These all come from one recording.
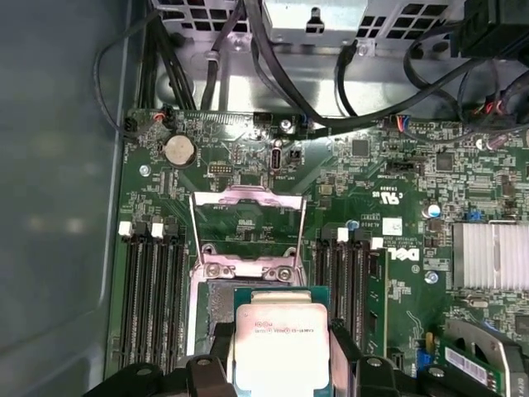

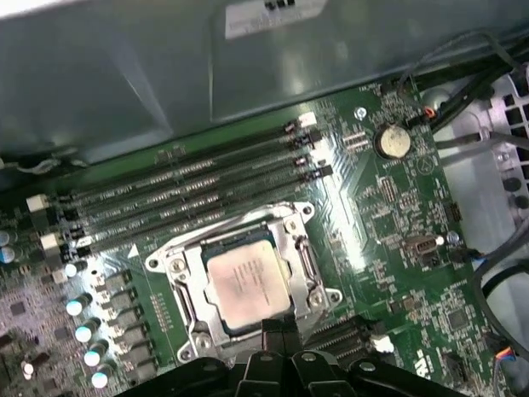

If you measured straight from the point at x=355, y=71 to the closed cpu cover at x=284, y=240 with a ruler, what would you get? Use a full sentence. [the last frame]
Taking depth into account, the point at x=355, y=71 and the closed cpu cover at x=284, y=240 are 10.1 cm apart.
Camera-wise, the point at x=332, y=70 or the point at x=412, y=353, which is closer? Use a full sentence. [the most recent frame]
Checking the point at x=332, y=70 against the point at x=412, y=353, the one with less depth is the point at x=332, y=70.
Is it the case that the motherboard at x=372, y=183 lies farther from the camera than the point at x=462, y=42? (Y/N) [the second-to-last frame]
Y
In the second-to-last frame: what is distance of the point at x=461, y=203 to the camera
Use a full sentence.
The distance from the camera to the point at x=461, y=203 is 22.1 cm.
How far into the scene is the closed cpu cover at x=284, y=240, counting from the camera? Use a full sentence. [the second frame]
The range from the camera to the closed cpu cover at x=284, y=240 is 19.6 cm.
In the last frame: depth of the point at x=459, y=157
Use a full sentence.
The point at x=459, y=157 lies at roughly 24.0 cm from the camera.
